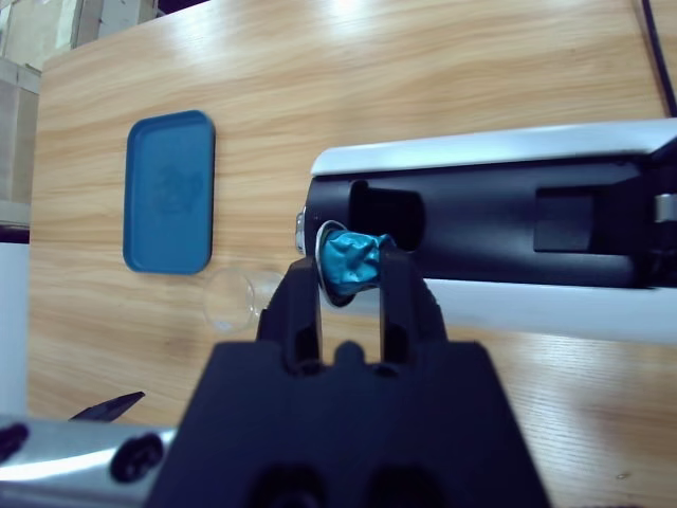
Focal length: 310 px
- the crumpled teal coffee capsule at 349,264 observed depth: 119mm
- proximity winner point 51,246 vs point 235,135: point 235,135
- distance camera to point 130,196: 518mm
